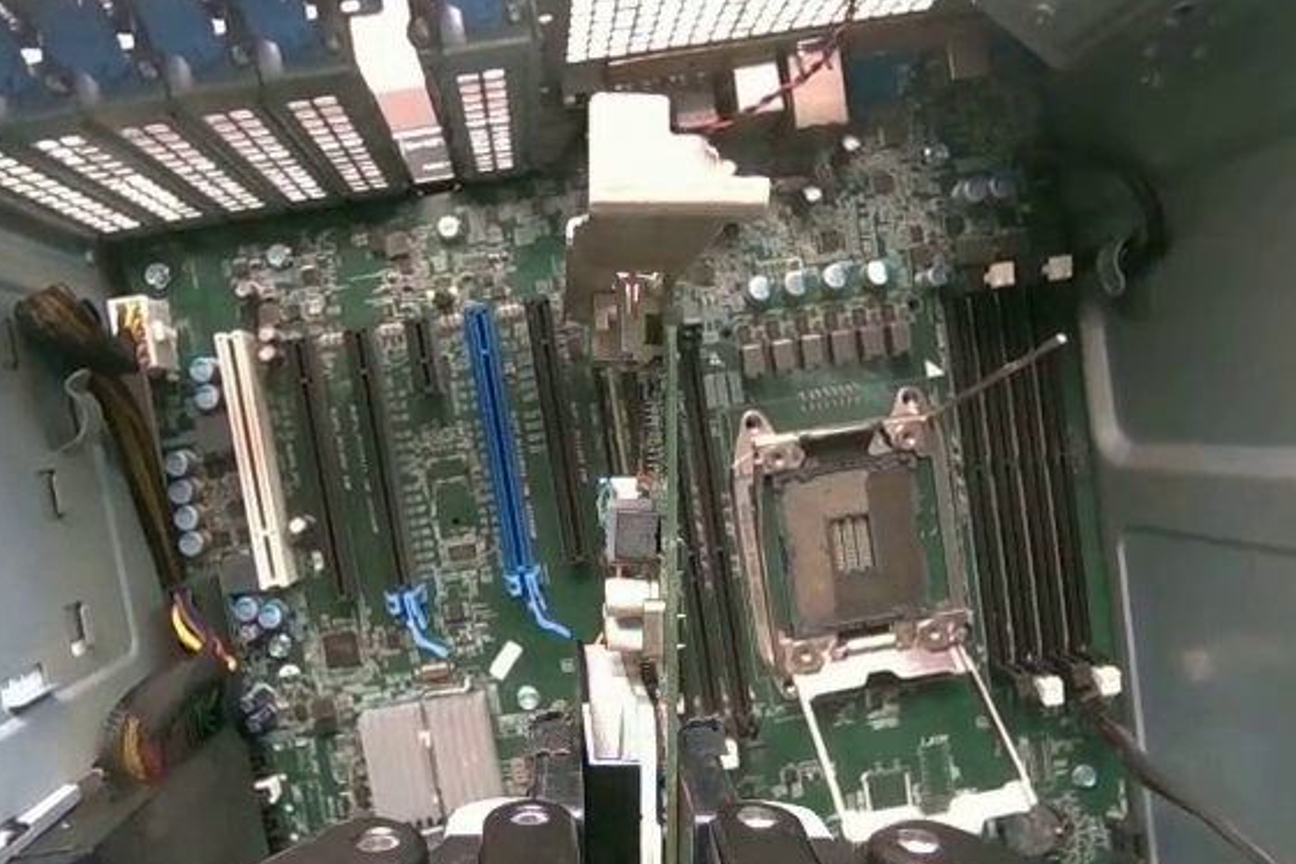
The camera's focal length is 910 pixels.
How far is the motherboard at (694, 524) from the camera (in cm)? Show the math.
Actual size ≈ 30.7 cm
Edges: (223, 609), (1082, 456)
Size in pixels = √((1082 - 223)² + (609 - 456)²) = 873 px
Distance = focal length · actual size / size in pixels = 910 · 30.7 / 873 = 32.0 cm
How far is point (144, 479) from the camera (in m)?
0.300
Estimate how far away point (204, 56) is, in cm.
19.7
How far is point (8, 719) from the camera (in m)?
0.218
